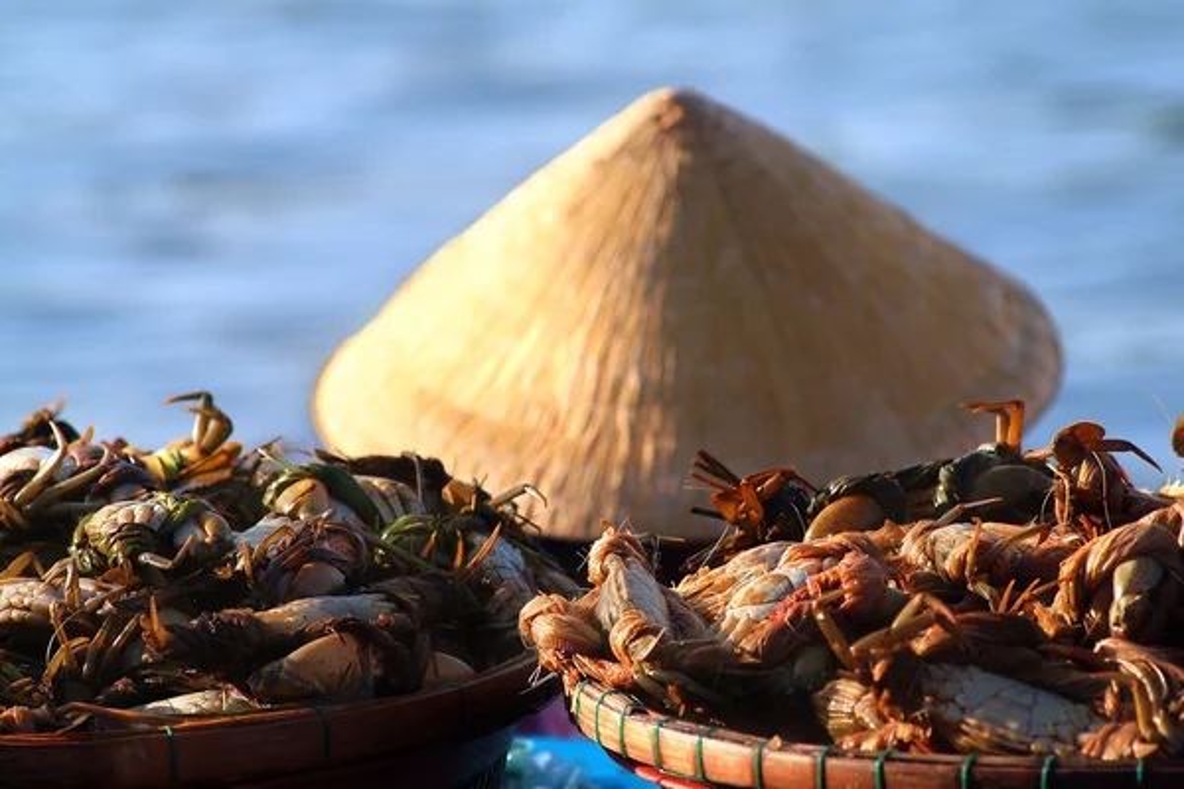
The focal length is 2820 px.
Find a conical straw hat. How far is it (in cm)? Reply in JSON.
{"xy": [687, 326], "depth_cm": 155.7}
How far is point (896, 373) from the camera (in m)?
1.581
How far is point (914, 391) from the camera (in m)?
1.582
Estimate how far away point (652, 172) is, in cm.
160.4
